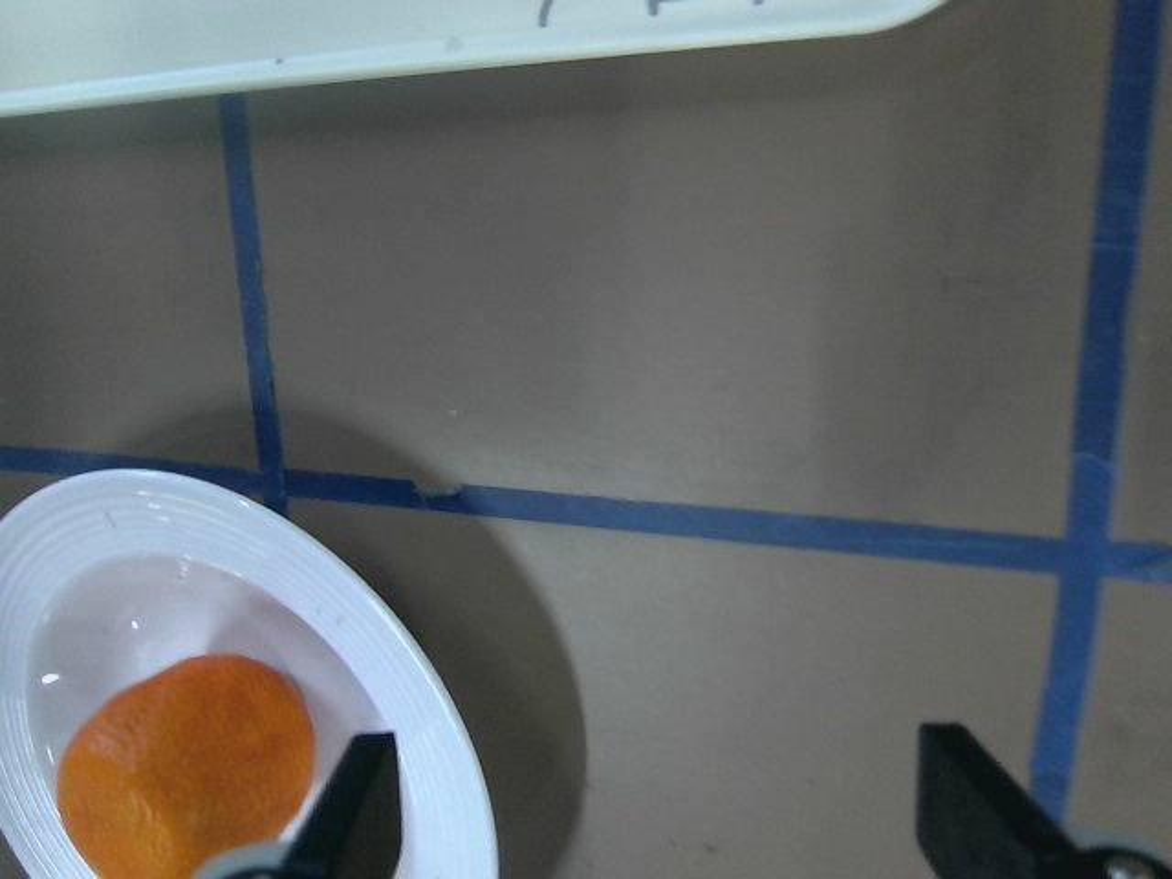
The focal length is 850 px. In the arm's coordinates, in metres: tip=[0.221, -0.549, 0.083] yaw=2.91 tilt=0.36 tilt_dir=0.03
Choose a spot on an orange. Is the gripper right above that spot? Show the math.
Orange: pixel (189, 770)
Spot straight below the gripper: (742, 586)
Offset right in the image ≈ -0.155 m
Offset up in the image ≈ -0.055 m
Image right, in the arm's axes = (cos(yaw), sin(yaw)) = (cos(2.91), sin(2.91)) = (-0.973, 0.230)
Image up, in the arm's axes = (-sin(yaw), cos(yaw)) = (-0.230, -0.973)
Move = offset right × image right + offset up × image up = -0.155 × (-0.973, 0.230) + (-0.055) × (-0.230, -0.973) = (0.163, 0.018) m
New position = tip + move = (0.221, -0.549) + (0.163, 0.018) = (0.384, -0.531) m
Length of the move = √(0.163² + 0.018²) = 0.164 m
Lined up (within 0.02 m)? 0.164 ≥ 0.02, so no
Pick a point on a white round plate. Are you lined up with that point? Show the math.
White round plate: pixel (136, 572)
Spot straight below the gripper: (742, 586)
Offset right in the image ≈ -0.200 m
Offset up in the image ≈ -0.007 m
Image right, in the arm's axes = (cos(yaw), sin(yaw)) = (cos(2.91), sin(2.91)) = (-0.973, 0.230)
Image up, in the arm's axes = (-sin(yaw), cos(yaw)) = (-0.230, -0.973)
Move = offset right × image right + offset up × image up = -0.200 × (-0.973, 0.230) + (-0.007) × (-0.230, -0.973) = (0.196, -0.039) m
New position = tip + move = (0.221, -0.549) + (0.196, -0.039) = (0.417, -0.588) m
Length of the move = √(0.196² + (-0.039)²) = 0.200 m
Lined up (within 0.02 m)? 0.200 ≥ 0.02, so no
